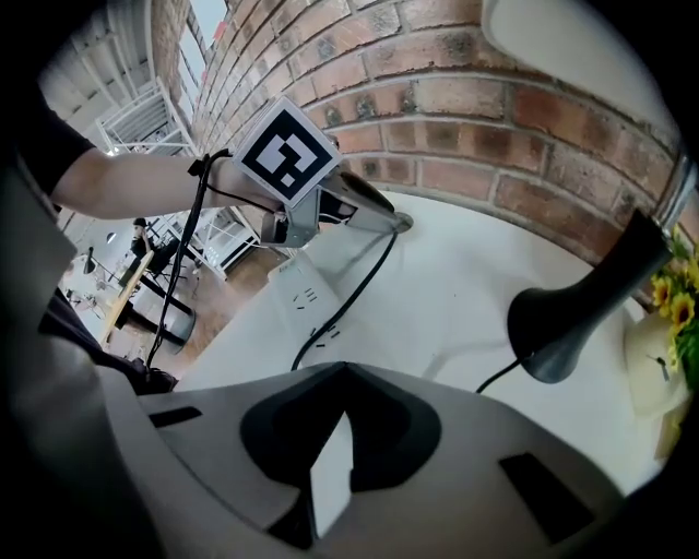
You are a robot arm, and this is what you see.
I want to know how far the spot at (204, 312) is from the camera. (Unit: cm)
Somewhere near 133.3 centimetres.
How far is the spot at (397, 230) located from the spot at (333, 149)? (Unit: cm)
Approximately 14.7 centimetres.
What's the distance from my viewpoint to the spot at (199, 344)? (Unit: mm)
The depth is 1109 millimetres.
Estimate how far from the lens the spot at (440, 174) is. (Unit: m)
The spot at (440, 174) sits about 0.212 metres away.
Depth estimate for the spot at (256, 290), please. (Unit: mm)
1323 millimetres, roughly.
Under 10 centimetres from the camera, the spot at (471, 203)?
no
